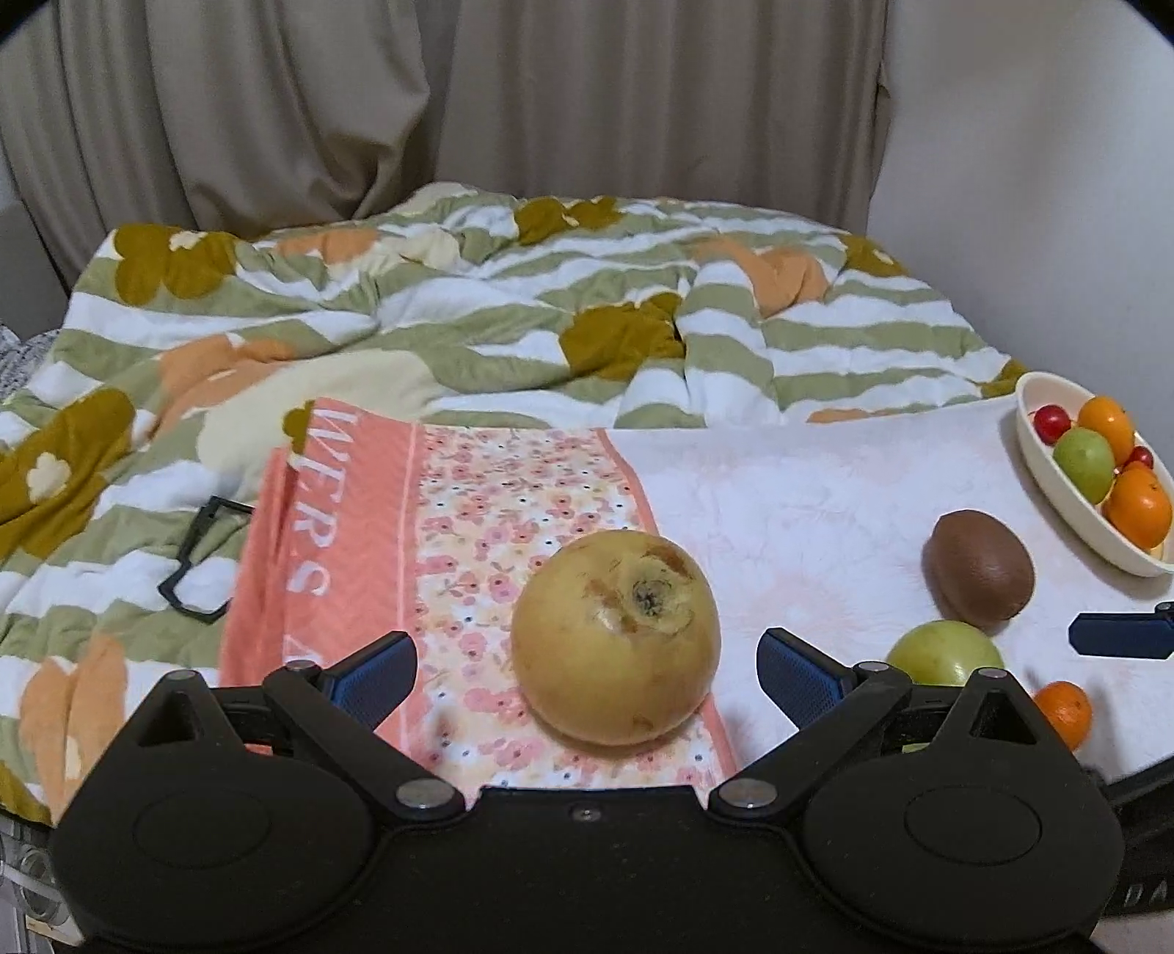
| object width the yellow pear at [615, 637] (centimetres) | 6.7 |
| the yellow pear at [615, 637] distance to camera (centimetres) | 15.2 |
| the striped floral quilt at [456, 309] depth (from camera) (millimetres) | 693 |
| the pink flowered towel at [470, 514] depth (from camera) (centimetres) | 25.2 |
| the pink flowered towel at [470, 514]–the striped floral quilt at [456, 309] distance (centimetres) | 53.4 |
